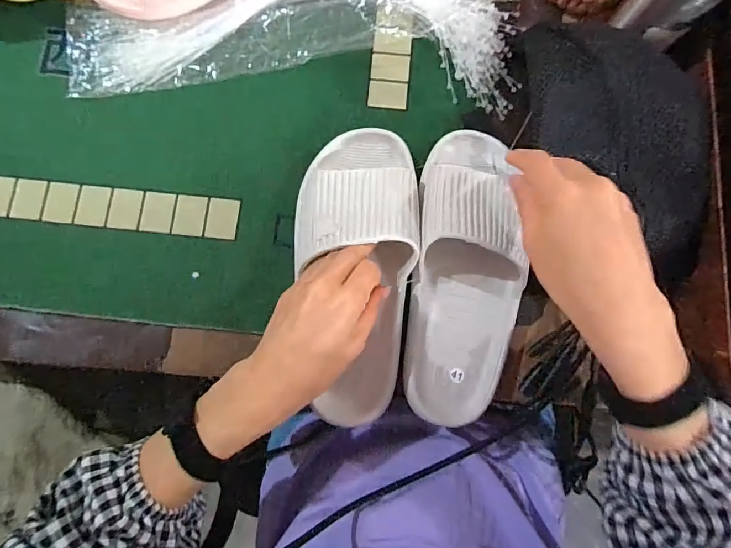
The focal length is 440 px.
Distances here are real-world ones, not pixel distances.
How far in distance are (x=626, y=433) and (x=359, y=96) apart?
0.370 meters

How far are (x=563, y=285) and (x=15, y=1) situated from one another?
1.925 ft

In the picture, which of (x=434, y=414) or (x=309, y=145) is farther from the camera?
(x=309, y=145)

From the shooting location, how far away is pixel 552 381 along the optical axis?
0.397 m

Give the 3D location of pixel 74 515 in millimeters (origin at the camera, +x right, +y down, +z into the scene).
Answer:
(-191, 158, 288)

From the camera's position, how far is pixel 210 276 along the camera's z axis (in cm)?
41.3

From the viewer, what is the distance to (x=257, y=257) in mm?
416

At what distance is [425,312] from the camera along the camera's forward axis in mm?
388

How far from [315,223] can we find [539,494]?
1.091 ft

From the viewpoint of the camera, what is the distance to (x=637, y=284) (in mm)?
271

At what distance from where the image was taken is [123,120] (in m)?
0.443

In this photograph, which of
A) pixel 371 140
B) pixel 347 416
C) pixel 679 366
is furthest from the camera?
pixel 371 140

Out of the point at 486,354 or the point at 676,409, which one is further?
the point at 486,354

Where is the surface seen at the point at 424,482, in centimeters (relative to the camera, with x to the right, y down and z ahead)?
(5.1, 18.1, 38.4)

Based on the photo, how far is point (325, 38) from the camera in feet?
1.477

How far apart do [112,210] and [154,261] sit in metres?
0.065

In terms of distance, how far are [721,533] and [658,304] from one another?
0.139 meters

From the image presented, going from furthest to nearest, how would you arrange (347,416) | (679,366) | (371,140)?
(371,140)
(347,416)
(679,366)

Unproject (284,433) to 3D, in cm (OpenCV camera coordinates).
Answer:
(-9.1, 18.1, 50.1)

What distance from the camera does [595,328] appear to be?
270 mm

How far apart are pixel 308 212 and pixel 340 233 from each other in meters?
0.044

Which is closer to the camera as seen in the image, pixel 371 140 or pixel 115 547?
pixel 115 547

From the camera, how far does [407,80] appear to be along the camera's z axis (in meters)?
0.451
